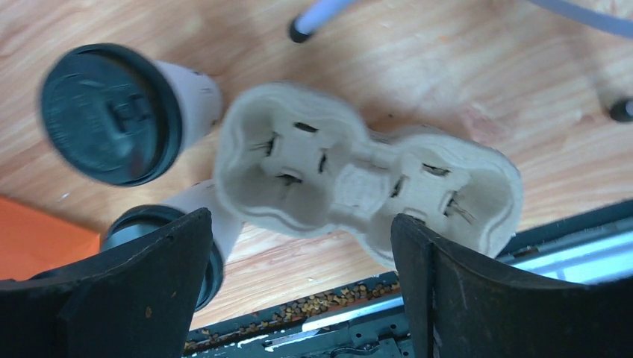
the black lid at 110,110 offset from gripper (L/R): 11.5 centimetres to the left
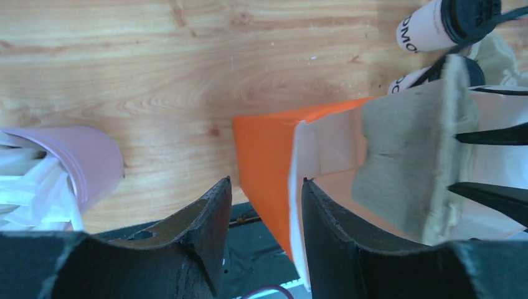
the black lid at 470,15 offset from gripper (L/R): 27.5 centimetres to the right
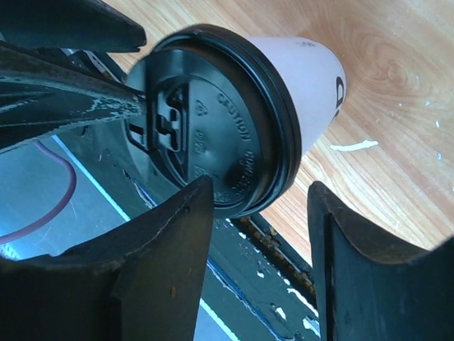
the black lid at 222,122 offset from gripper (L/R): 1.4 centimetres to the left
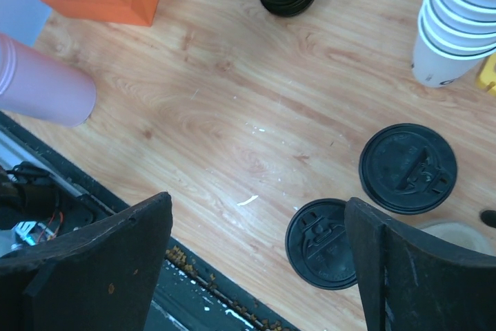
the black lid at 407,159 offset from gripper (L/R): 13.7 centimetres to the right
